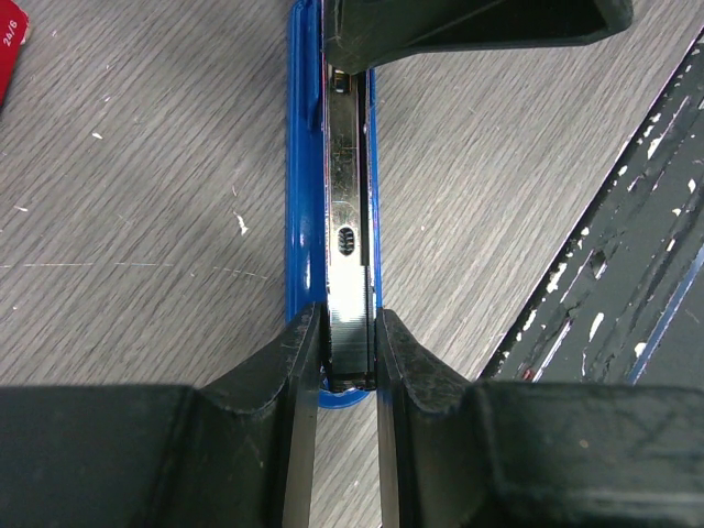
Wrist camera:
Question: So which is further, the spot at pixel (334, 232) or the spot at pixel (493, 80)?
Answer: the spot at pixel (493, 80)

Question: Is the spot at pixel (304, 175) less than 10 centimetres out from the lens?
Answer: nope

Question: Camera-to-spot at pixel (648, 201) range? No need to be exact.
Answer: 20 centimetres

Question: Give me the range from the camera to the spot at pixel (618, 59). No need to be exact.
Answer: 20 centimetres

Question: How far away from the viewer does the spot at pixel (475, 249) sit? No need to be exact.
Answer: 18 centimetres

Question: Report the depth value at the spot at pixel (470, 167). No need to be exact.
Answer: 18 centimetres

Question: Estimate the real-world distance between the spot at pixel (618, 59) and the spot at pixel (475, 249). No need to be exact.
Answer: 12 centimetres

